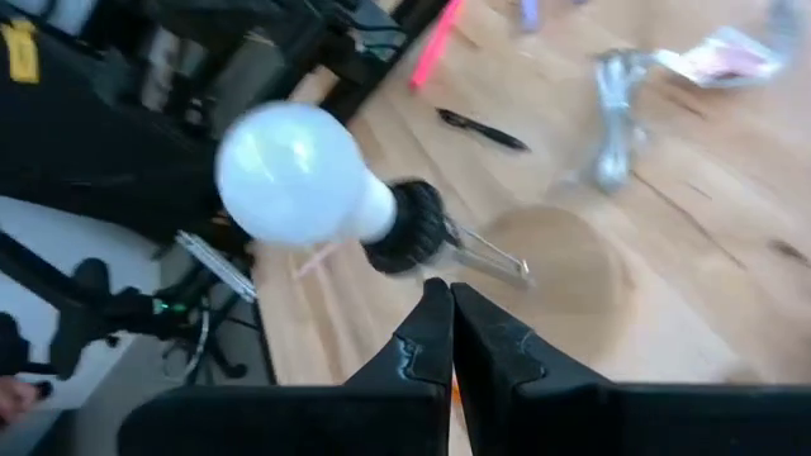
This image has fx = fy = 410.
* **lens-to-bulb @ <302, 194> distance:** 148 millimetres
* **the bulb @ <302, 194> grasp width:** 58 millimetres
